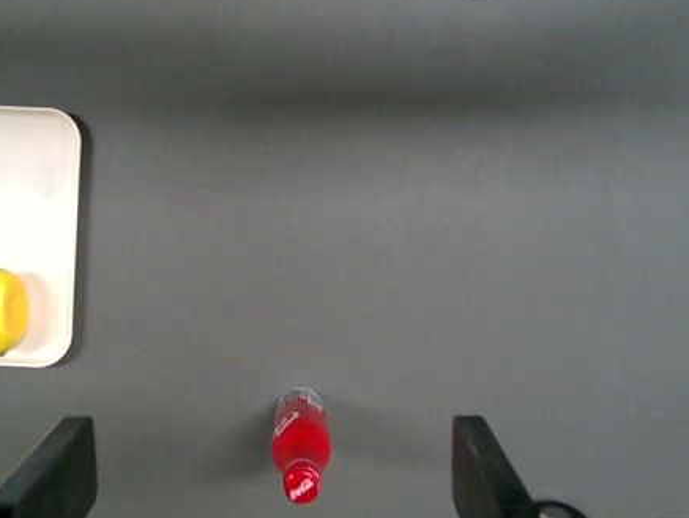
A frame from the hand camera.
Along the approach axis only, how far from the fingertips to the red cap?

In the pointing direction, the distance still to close between the jaws and the red cap is 27.3 centimeters.

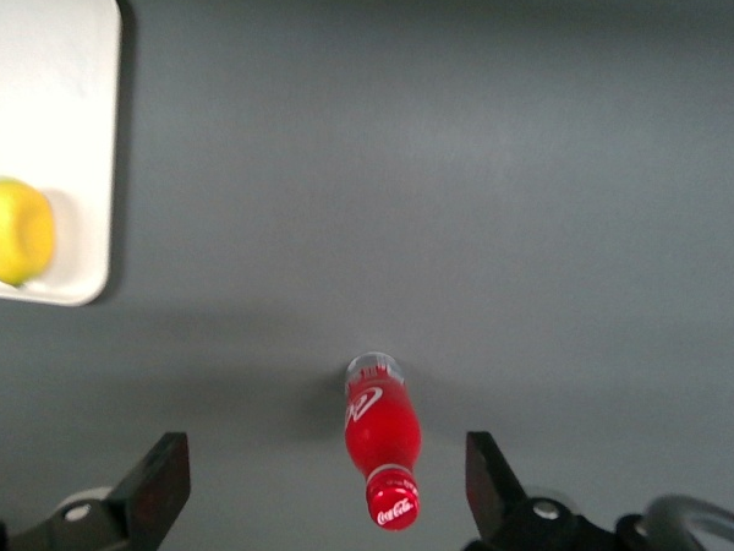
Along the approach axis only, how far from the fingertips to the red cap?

In the pointing direction, the distance still to close between the jaws and the red cap is 7.5 centimeters.

